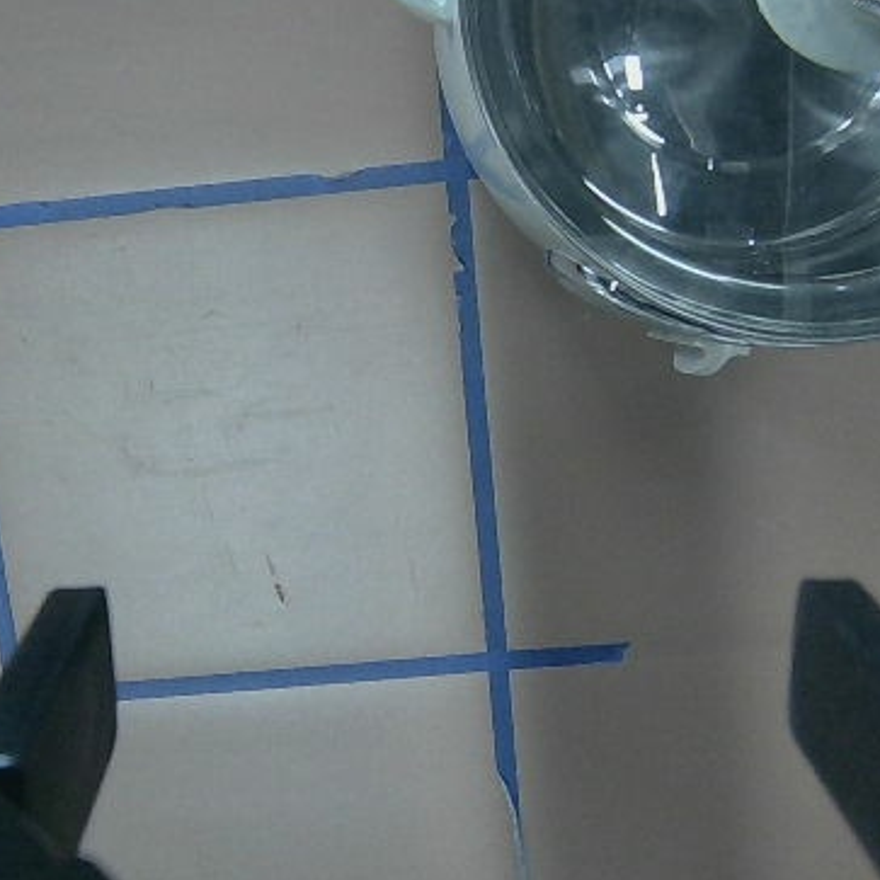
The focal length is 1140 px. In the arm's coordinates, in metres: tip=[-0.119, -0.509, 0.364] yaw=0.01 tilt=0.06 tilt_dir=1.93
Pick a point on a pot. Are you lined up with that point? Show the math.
Pot: pixel (776, 20)
Spot straight below the gripper: (429, 304)
Gap right in the picture ~ 0.101 m
Gap up in the picture ~ 0.102 m
Picture right, in the arm's axes = (cos(yaw), sin(yaw)) = (cos(0.01), sin(0.01)) = (1.000, 0.010)
Picture up, in the arm's axes = (-sin(yaw), cos(yaw)) = (-0.010, 1.000)
Move = gap right * picture right + gap up * picture up = 0.101 * (1.000, 0.010) + 0.102 * (-0.010, 1.000) = (0.100, 0.103) m
Goal = tip + move = (-0.119, -0.509) + (0.100, 0.103) = (-0.019, -0.406) m
Length of the move = sqrt(0.100**2 + 0.103**2) = 0.144 m
Lined up (within 0.02 m)? 0.144 >= 0.02, so no
